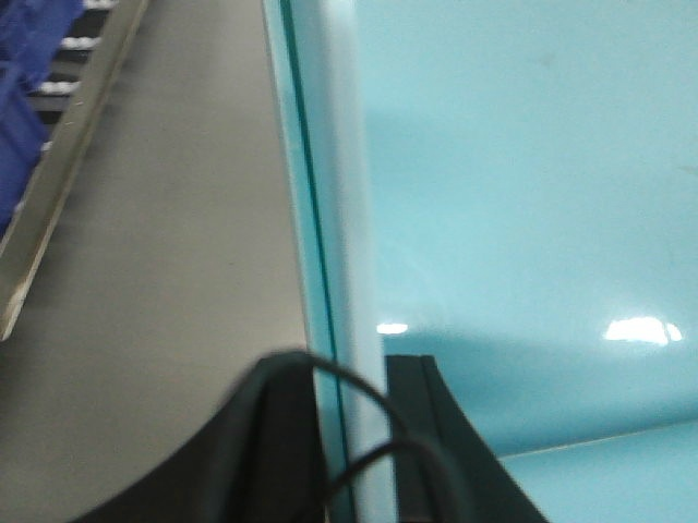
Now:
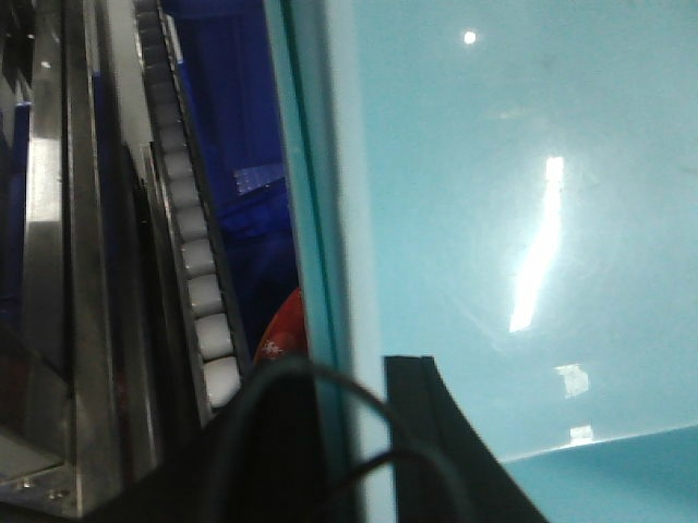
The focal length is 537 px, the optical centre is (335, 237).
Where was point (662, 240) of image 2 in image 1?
[654, 239]
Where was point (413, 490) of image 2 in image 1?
on the gripper
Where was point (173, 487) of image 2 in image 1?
on the gripper
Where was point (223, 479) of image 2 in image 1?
on the gripper
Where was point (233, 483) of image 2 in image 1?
on the gripper
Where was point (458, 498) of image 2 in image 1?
on the gripper
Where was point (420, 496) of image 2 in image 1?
on the gripper
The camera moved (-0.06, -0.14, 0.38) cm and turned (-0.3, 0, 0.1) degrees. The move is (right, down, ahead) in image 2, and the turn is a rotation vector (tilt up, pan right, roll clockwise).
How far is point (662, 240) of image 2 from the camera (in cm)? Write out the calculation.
Match in image 1: (654, 239)
Lens distortion: small
With the camera's turn undone = (654, 239) rotated by (0.3, 0, -0.1) degrees = (654, 236)
Shift in x = 654 − 662 = -8 px, too small to triangulate
Estimated depth ≈ 19.3 cm
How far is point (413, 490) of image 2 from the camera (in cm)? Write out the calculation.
Match in image 1: it moves with the camera, so can't triangulate
Estimated depth ≈ 7.4 cm
